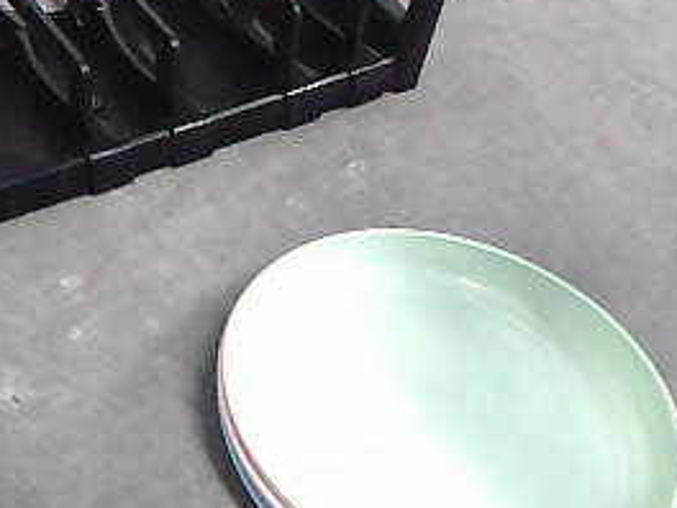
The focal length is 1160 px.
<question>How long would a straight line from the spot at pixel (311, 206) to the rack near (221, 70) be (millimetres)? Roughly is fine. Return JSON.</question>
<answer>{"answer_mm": 101}</answer>
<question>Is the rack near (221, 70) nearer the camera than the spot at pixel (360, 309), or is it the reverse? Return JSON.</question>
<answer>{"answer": "spot at pixel (360, 309)"}</answer>
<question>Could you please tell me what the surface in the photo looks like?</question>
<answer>Mottled grey, like concrete</answer>
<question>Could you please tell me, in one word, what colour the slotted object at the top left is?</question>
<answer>Black</answer>
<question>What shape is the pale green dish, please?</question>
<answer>Round and shallow</answer>
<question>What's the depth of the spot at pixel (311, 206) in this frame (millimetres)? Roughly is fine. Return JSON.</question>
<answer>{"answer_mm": 602}</answer>
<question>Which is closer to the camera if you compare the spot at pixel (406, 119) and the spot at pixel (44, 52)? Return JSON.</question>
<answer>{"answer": "spot at pixel (44, 52)"}</answer>
